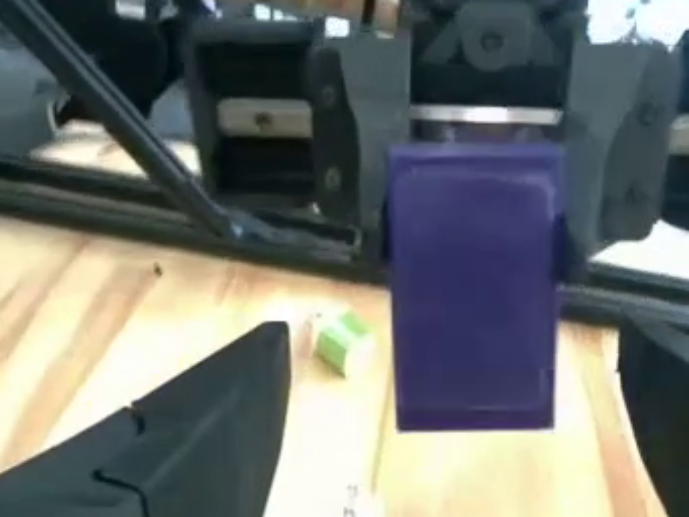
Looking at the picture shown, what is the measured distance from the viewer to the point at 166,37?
5.153ft

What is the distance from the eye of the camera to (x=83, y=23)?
1.588 m

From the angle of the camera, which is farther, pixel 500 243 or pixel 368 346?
pixel 368 346

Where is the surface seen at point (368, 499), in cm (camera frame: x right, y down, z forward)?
(1.3, 11.8, 32.6)

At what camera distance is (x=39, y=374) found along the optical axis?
0.421 meters

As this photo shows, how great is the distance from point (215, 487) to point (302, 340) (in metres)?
0.396

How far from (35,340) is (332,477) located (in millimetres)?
215

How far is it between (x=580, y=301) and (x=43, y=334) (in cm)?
39.1

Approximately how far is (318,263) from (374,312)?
0.204 ft

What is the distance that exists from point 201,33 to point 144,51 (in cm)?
150.1

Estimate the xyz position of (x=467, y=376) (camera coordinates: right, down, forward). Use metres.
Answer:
(0.026, 0.024, 0.135)

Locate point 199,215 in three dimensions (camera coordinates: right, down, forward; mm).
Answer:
(-112, -34, 527)

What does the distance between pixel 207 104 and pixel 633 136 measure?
0.125 metres

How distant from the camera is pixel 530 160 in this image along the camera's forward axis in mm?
117

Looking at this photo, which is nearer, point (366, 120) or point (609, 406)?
point (366, 120)

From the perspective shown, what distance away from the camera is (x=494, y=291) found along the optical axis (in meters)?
0.128

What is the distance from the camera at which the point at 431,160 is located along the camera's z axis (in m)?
0.121

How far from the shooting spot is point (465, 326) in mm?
131

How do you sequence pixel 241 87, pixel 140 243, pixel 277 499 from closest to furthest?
pixel 241 87, pixel 277 499, pixel 140 243

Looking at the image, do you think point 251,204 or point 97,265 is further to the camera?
point 97,265

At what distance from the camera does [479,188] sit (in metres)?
0.121

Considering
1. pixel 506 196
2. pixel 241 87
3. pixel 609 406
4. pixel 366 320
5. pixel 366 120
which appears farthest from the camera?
pixel 366 320

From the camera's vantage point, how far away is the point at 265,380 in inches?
3.58
